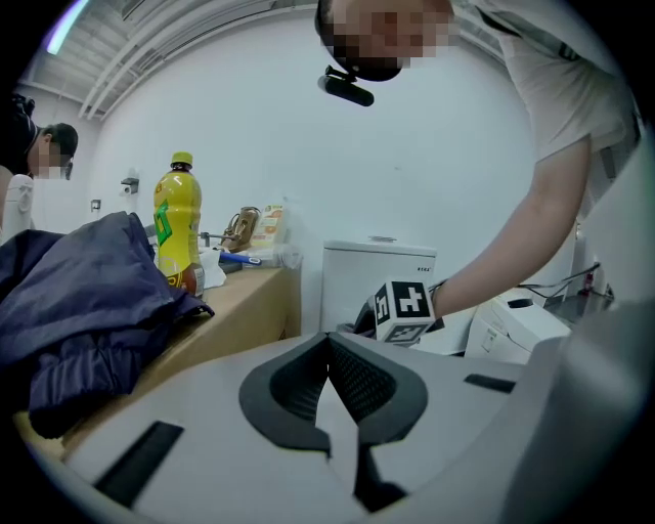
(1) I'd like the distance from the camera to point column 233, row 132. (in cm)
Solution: 57.8
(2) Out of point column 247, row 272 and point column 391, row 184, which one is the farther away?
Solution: point column 391, row 184
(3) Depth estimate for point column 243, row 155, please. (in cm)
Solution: 59.8
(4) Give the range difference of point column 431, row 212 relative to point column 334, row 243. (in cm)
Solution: 17.1
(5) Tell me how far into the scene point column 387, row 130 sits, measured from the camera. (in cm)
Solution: 55.2
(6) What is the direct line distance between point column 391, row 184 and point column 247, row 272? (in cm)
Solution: 63.8
